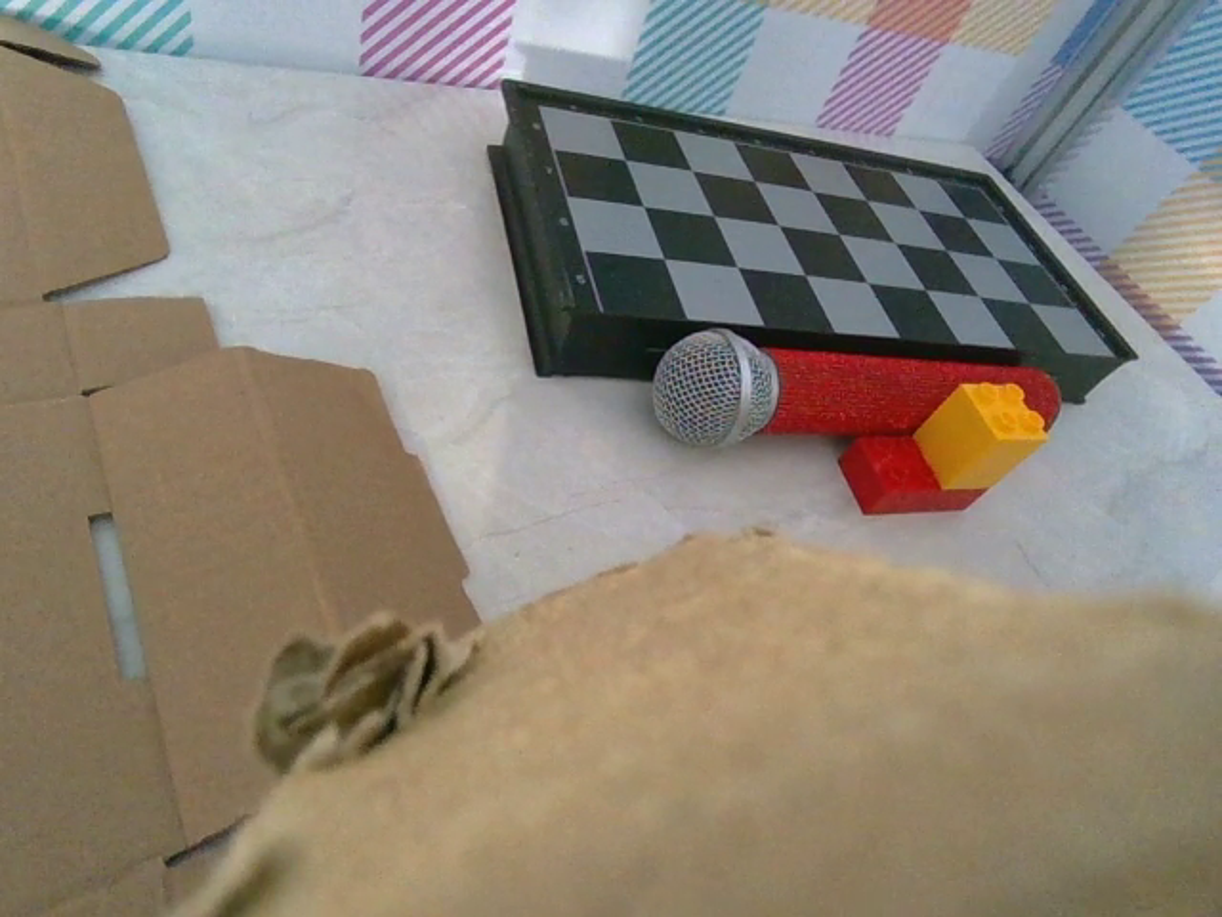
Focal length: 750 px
Give me the range from the camera to the checkerboard at pixel (697, 224). Use cm.
37.7
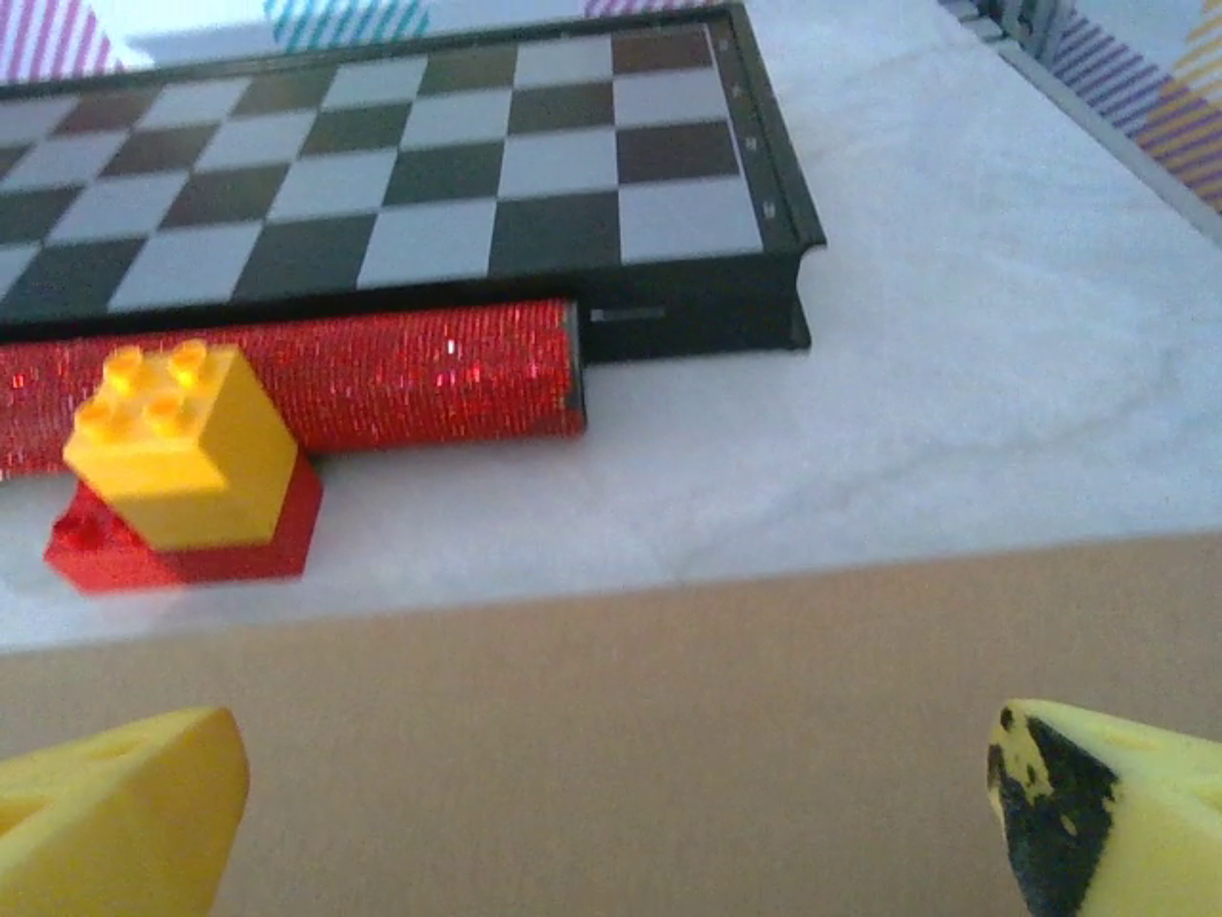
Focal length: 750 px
Give me the range from the camera to the chessboard at pixel (604, 163). Use cm.
25.4
